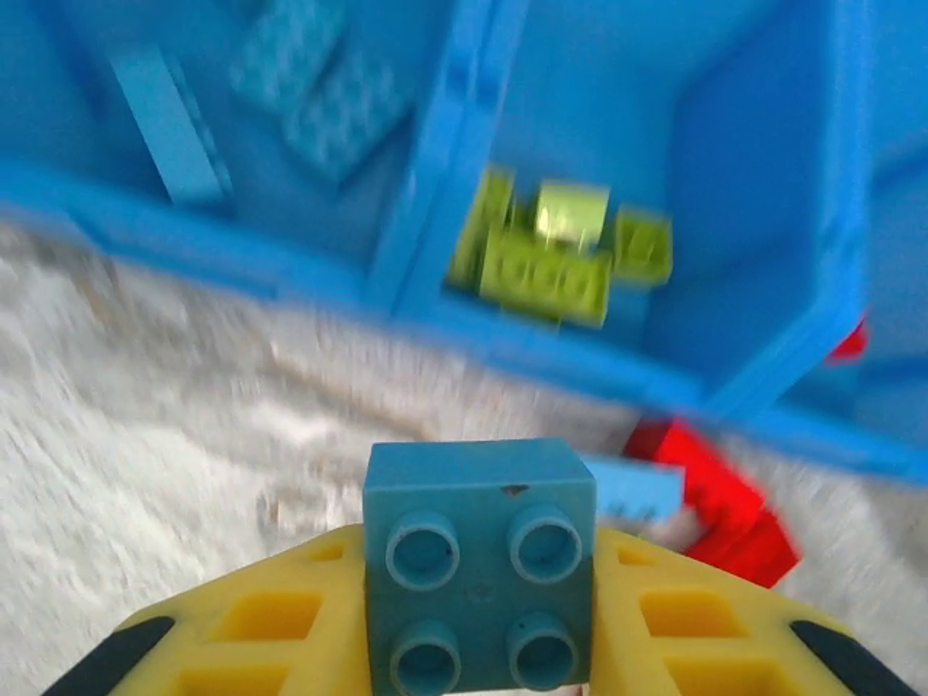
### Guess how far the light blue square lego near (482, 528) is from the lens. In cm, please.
approximately 7.7 cm

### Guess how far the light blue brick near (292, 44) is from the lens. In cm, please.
approximately 25.8 cm

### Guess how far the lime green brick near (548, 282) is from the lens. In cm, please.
approximately 27.4 cm

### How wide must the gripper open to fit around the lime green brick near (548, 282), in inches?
approximately 1.3 in

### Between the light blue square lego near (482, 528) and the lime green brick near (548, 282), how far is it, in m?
approximately 0.208 m

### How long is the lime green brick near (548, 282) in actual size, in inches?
approximately 2.4 in

